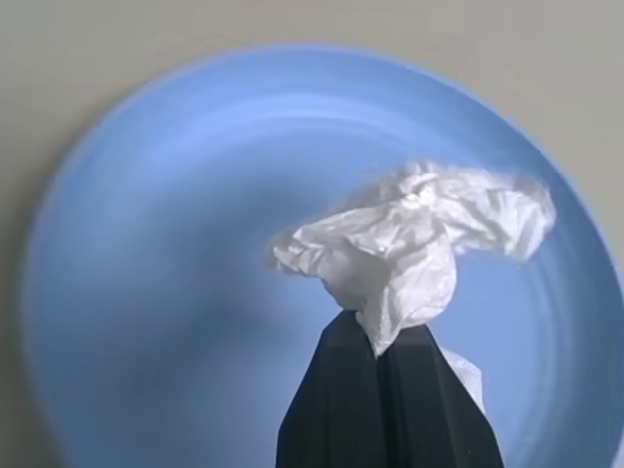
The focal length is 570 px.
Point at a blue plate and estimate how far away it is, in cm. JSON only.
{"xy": [161, 347], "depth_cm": 18.2}
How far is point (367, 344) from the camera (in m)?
0.108
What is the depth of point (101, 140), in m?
0.179
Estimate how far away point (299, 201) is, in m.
0.214
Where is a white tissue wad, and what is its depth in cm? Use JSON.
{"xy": [413, 244], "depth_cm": 11.8}
